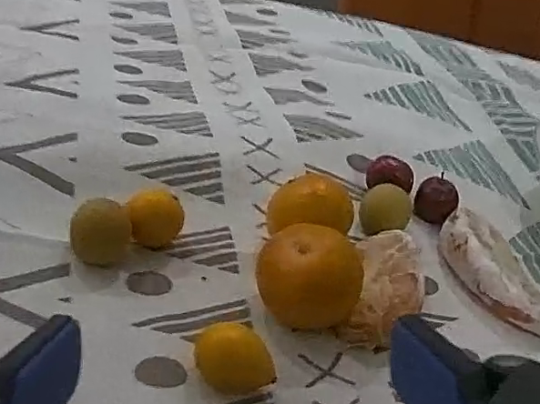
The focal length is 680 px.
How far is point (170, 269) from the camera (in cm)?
27.7
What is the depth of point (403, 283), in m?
0.27
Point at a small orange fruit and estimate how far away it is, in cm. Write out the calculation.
Pixel: (308, 267)
Edge pixels: (255, 276), (362, 276)
Apparent size = 362 - 255 = 107 px
Real size ≈ 4.1 cm
Depth = focal length · real size / apparent size = 680 · 4.1 / 107 = 26.1 cm
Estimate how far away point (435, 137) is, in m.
0.43
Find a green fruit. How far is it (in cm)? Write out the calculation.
Pixel: (100, 230)
Edge pixels: (100, 198), (100, 266)
Apparent size = 266 - 198 = 68 px
Real size ≈ 2.7 cm
Depth = focal length · real size / apparent size = 680 · 2.7 / 68 = 27.0 cm
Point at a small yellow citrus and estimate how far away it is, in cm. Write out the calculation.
Pixel: (232, 357)
Edge pixels: (215, 324), (249, 392)
Apparent size = √((249 - 215)² + (392 - 324)²) = 76 px
Real size ≈ 2.7 cm
Depth = focal length · real size / apparent size = 680 · 2.7 / 76 = 24.2 cm
